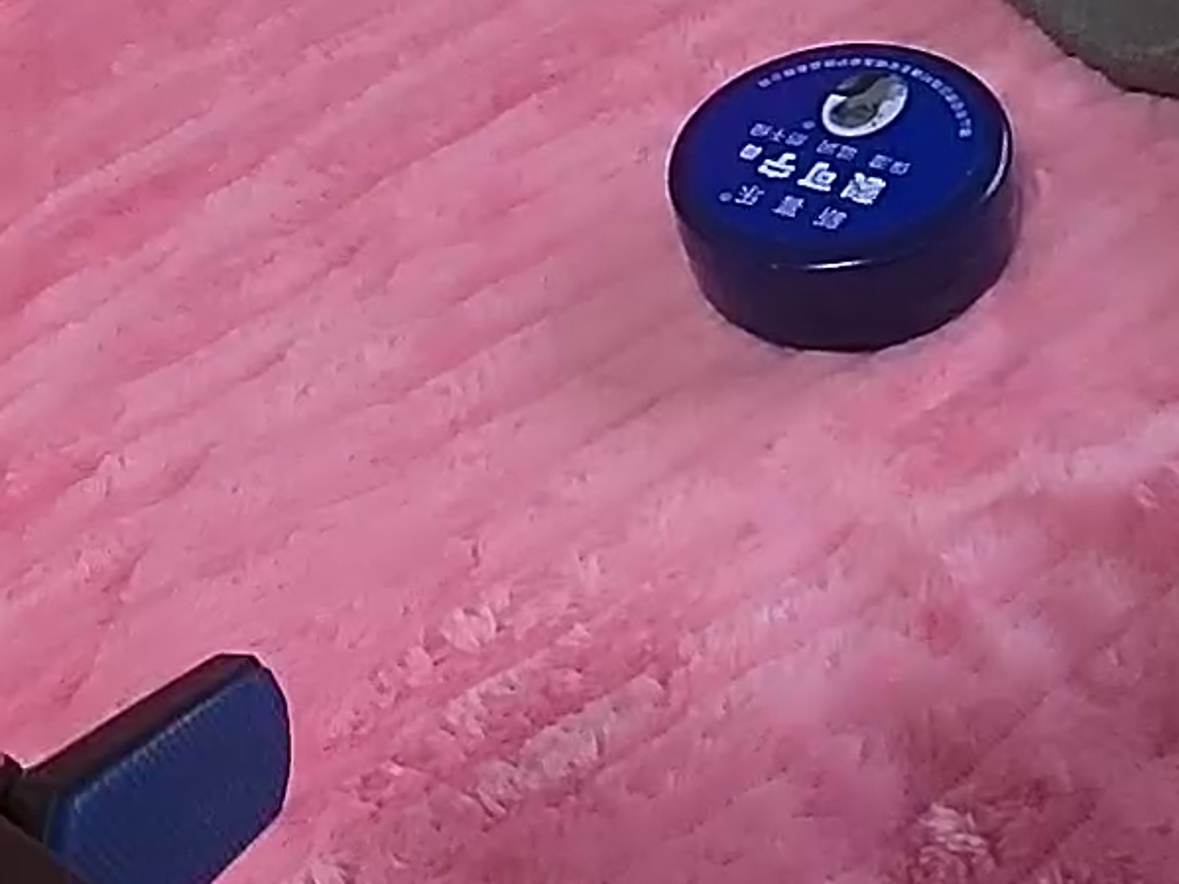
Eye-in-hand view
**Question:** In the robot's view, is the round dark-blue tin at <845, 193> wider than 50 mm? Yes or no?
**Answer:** yes

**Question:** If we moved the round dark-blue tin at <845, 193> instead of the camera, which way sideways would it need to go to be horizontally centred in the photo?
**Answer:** left

